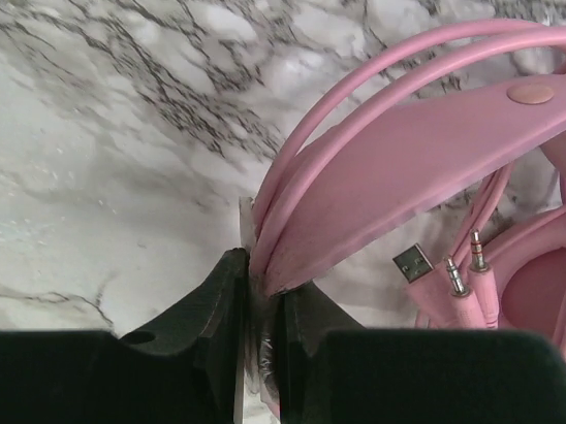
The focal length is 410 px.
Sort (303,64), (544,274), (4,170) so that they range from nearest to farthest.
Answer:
(4,170) < (303,64) < (544,274)

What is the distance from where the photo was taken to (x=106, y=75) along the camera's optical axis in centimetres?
14.3

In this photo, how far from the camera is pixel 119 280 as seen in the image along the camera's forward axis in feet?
0.566

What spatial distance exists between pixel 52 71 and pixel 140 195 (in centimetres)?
5.3

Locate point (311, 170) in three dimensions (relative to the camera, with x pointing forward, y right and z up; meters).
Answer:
(0.118, 0.008, 0.012)

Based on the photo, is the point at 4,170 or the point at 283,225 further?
the point at 4,170

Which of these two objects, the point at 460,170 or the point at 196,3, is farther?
the point at 196,3

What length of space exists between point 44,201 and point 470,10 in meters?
0.197

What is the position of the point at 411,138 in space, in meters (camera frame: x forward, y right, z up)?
(0.117, 0.037, 0.021)

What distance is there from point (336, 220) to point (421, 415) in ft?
0.267

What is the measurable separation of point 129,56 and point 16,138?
1.94 inches

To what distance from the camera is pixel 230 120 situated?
6.44 inches

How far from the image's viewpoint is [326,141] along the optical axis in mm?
119

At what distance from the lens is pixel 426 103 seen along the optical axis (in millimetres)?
125

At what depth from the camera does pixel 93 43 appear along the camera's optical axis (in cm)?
13.8

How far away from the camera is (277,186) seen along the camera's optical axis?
0.125 meters

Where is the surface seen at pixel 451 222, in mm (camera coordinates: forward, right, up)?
(223, 93, -6)

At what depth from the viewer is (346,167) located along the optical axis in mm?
118

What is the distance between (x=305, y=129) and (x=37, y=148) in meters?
0.097

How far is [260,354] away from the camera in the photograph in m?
0.122

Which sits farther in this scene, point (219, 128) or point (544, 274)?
point (544, 274)

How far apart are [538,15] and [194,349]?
223 mm

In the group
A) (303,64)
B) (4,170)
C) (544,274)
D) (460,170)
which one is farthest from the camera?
(544,274)
